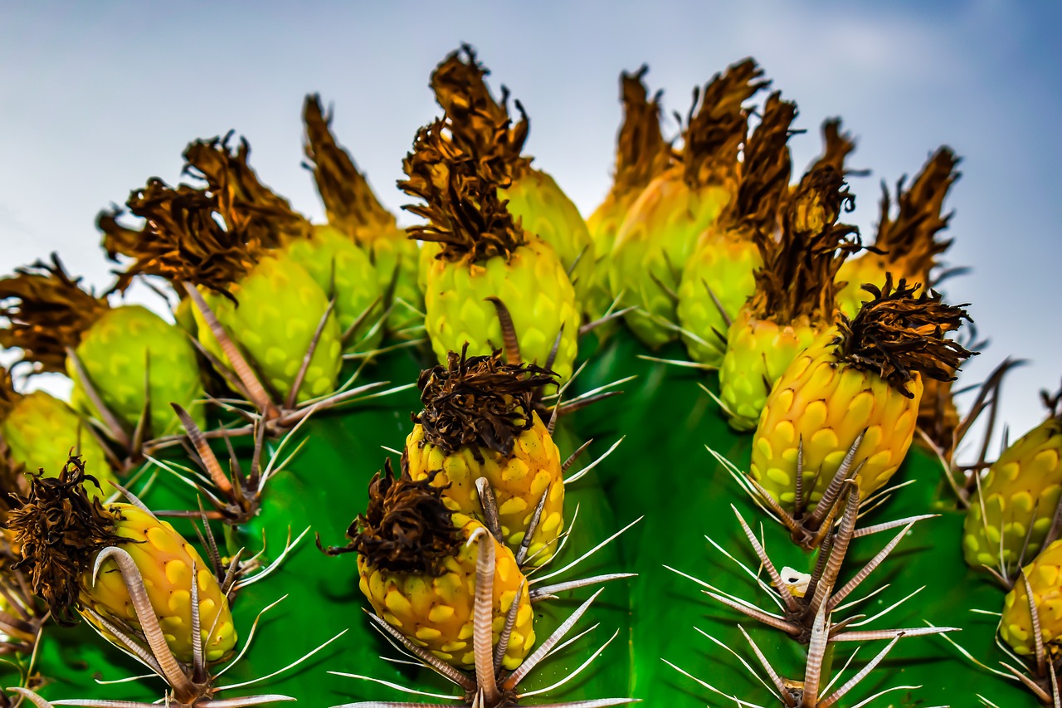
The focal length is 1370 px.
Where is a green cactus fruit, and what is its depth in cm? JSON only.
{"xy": [681, 207], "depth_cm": 35.6}
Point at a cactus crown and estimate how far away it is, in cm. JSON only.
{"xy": [805, 252], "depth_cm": 30.6}
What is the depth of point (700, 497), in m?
0.319
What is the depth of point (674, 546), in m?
0.319
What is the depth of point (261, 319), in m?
0.321
